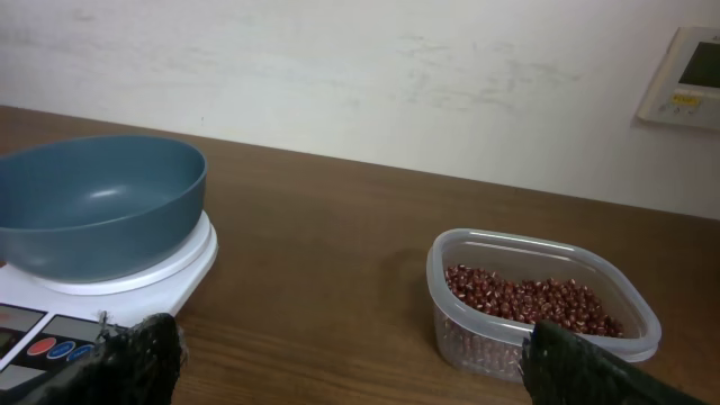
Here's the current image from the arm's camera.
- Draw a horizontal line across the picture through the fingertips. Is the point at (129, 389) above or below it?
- Below.
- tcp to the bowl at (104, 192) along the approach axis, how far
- 256 millimeters.
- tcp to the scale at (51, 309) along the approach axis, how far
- 138 millimeters.
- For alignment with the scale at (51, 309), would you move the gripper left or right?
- Left.
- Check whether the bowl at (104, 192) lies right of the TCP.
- No.
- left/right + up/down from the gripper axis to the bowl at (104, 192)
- 252 millimeters to the left and 69 millimeters down.
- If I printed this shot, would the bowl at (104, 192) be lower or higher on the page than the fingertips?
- Higher.
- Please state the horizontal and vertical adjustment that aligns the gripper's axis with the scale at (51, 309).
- 228 millimeters to the left and 114 millimeters down.
